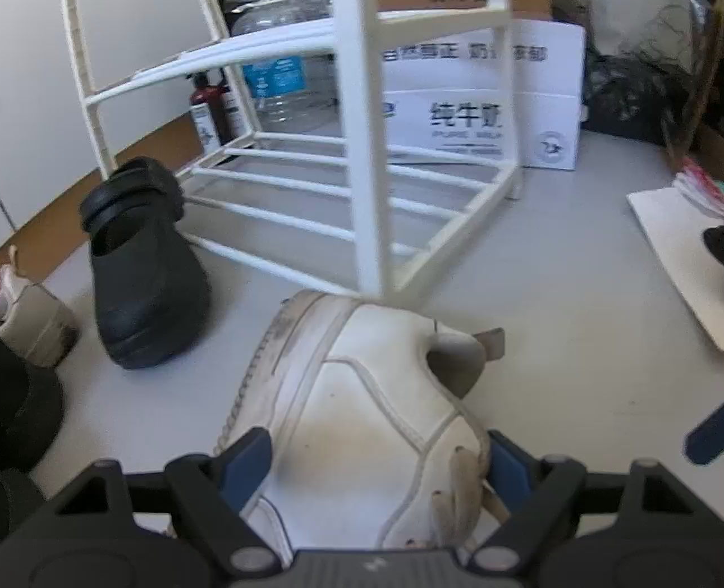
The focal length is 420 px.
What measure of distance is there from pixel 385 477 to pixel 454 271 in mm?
254

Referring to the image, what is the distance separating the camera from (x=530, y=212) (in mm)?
408

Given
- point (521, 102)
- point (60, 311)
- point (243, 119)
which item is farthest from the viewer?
point (243, 119)

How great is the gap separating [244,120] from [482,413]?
554mm

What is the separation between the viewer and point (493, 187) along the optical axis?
36.9 centimetres

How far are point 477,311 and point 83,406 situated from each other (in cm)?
34.0

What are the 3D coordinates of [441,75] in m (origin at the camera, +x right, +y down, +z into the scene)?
(0.090, -0.257, 0.437)

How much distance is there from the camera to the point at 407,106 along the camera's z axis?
47.5 centimetres

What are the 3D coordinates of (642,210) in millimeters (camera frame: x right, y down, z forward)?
(304, -100, 380)

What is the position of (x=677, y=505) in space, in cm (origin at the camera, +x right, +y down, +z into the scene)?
(6.5, 4.1, 6.0)

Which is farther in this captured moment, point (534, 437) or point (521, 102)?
point (521, 102)

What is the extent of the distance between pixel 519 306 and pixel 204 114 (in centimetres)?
55.7

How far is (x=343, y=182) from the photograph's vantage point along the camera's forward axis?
1.674 feet

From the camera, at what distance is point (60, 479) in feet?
0.796

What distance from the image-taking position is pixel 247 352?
315 mm

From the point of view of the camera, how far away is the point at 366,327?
0.563 feet

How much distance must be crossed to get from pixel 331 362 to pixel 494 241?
265mm

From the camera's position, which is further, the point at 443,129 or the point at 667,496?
the point at 443,129

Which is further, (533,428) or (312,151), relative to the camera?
(312,151)

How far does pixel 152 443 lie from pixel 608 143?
0.682 metres

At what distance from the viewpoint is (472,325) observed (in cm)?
30.1

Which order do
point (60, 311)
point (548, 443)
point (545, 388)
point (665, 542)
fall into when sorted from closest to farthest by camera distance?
point (665, 542)
point (548, 443)
point (545, 388)
point (60, 311)

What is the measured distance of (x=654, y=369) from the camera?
0.795 ft
